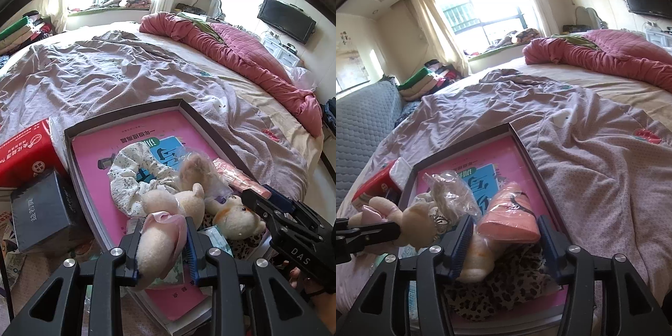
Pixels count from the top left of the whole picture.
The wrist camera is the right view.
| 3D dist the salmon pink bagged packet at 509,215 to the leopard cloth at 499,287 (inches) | 2.5 |
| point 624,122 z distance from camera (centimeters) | 22.3 |
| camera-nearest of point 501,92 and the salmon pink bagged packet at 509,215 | salmon pink bagged packet at 509,215 |
